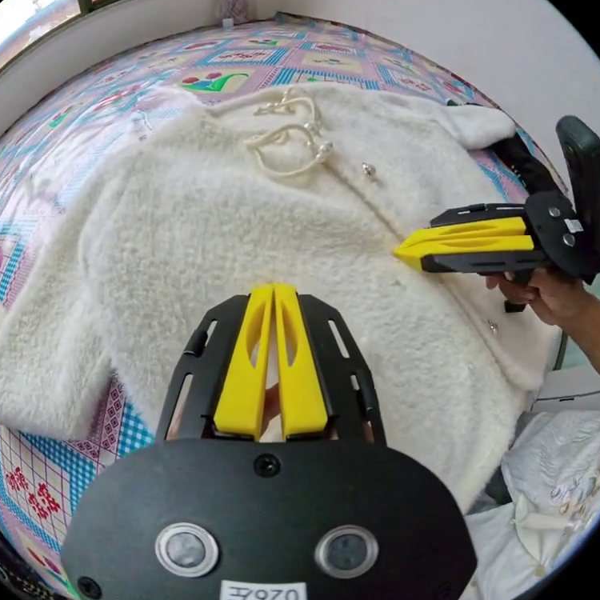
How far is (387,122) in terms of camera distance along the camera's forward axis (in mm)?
240

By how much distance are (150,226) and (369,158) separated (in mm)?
222

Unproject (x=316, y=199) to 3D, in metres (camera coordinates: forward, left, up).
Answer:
(0.177, -0.015, 0.083)

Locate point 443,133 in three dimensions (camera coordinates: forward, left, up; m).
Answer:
(0.246, -0.227, 0.247)

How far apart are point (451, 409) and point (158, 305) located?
25.1 centimetres

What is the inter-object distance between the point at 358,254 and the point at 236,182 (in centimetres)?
11.9

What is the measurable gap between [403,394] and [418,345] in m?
0.04

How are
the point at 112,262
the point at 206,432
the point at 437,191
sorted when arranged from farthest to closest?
1. the point at 437,191
2. the point at 112,262
3. the point at 206,432

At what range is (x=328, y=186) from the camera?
0.19 m

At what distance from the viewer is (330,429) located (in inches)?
2.61

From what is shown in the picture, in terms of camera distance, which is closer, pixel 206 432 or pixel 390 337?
pixel 206 432

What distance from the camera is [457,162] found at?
0.745 feet

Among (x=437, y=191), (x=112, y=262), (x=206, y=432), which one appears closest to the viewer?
(x=206, y=432)

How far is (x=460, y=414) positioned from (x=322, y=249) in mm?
184

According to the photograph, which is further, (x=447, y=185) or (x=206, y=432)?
(x=447, y=185)

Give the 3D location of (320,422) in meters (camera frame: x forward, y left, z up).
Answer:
(0.064, -0.007, -0.038)

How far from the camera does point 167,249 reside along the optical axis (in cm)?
15.3

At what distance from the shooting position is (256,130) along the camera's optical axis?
207 millimetres

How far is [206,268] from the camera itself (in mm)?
155

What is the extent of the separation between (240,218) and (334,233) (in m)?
0.07

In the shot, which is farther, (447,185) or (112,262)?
(447,185)

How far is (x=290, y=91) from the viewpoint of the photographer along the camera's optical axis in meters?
0.23

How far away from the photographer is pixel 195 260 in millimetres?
155
